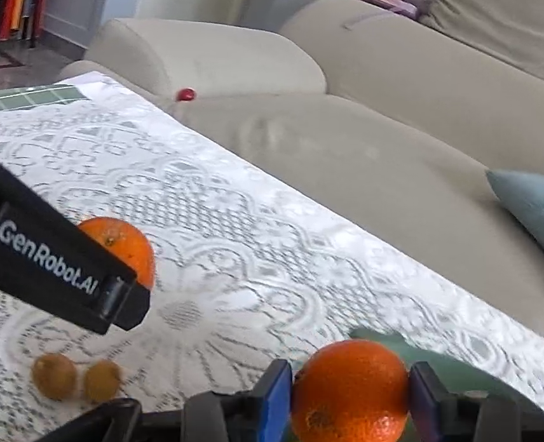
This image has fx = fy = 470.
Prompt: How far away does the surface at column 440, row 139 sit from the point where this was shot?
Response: It's about 115.6 cm away.

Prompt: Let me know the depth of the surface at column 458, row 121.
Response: Roughly 114.0 cm.

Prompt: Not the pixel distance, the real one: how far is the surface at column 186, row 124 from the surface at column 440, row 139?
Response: About 70.1 cm.

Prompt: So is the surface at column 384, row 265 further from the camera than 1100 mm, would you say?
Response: No

